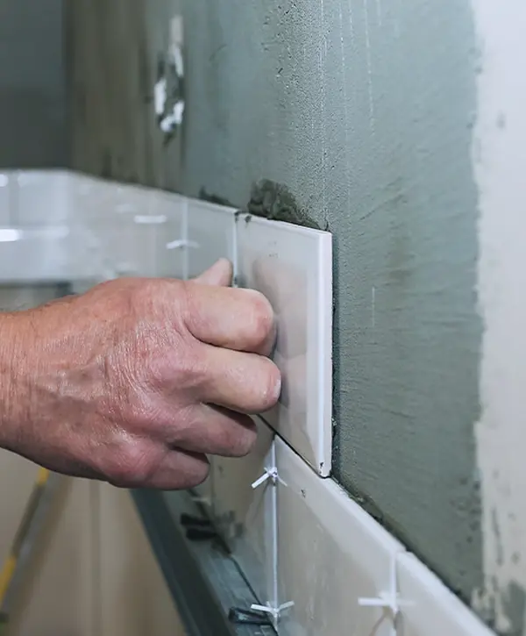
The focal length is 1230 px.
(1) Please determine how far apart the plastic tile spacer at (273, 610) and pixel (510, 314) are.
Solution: Looks like 23.7 cm.
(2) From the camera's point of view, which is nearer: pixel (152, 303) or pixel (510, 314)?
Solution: It's pixel (510, 314).
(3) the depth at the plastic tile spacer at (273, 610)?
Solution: Its depth is about 54.7 cm.
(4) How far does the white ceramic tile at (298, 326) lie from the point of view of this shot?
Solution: The depth is 49.5 cm.
